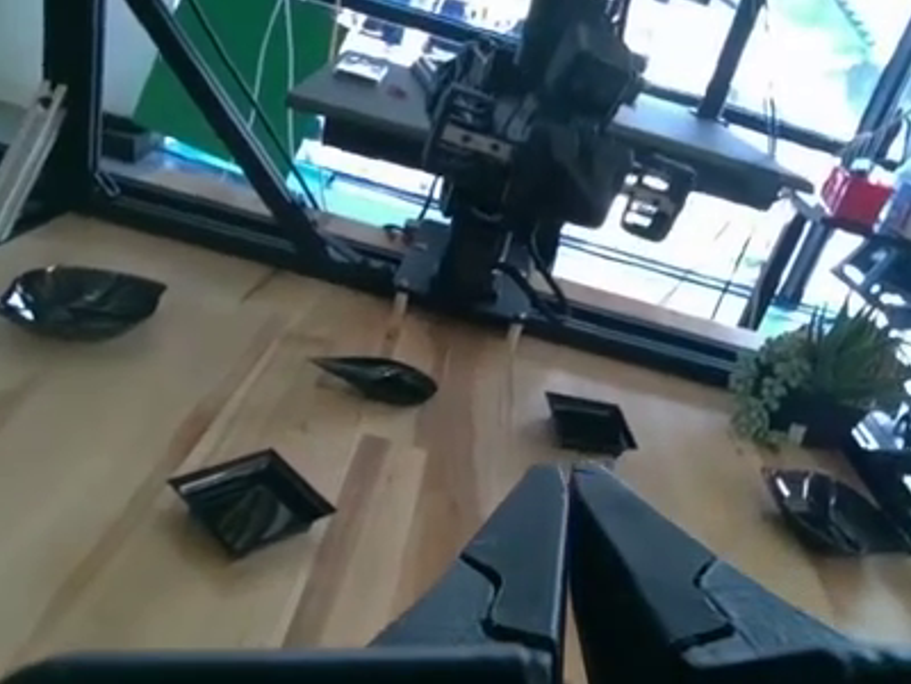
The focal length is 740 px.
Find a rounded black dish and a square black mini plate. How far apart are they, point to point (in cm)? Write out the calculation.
Rounded black dish: pixel (74, 304), depth ≈ 48.9 cm
Square black mini plate: pixel (251, 500), depth ≈ 38.8 cm
Gap across the image ≈ 19.0 cm
Depth gap = 48.9 - 38.8 = 10.1 cm
Total distance = √(gap across the image² + depth gap²) = √(19.0² + 10.1²) = 21.5 cm
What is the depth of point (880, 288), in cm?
292.9
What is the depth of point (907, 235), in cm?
226.8
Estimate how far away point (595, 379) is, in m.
0.655
